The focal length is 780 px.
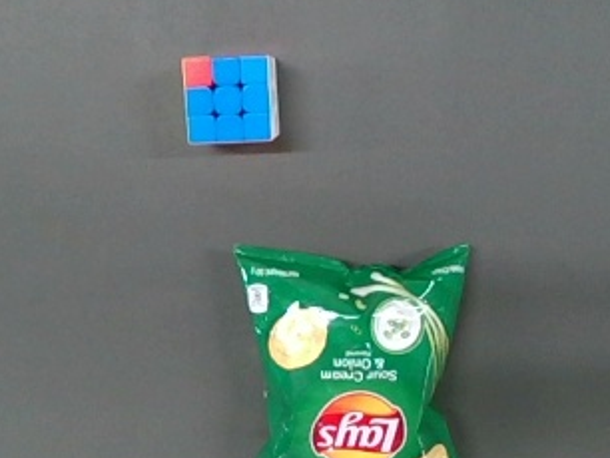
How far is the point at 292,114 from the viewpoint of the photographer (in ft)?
1.810

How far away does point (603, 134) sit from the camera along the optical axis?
0.545 meters

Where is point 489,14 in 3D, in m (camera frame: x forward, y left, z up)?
(0.535, -0.126, 0.146)

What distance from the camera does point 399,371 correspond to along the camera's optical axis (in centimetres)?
52.7

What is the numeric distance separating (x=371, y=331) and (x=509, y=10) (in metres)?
0.238

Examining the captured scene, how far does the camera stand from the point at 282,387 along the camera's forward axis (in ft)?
1.770

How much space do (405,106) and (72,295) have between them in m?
0.280

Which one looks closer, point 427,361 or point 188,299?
point 427,361

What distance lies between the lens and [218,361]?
585 millimetres

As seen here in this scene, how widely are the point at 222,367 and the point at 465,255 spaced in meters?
0.201

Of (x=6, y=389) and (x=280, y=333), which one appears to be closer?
(x=280, y=333)

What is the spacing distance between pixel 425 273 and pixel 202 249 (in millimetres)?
163

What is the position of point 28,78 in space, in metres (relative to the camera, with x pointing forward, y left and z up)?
(0.550, 0.194, 0.105)

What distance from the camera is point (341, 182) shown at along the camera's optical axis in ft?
1.834

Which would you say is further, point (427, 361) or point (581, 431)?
point (581, 431)

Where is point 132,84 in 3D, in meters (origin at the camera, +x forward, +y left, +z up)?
(0.549, 0.121, 0.101)

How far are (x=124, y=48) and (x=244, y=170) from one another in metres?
0.117

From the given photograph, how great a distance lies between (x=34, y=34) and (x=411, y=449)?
0.392 m

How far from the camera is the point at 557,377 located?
577mm

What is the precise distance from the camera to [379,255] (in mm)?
568

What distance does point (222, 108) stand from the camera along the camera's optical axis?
0.503 metres
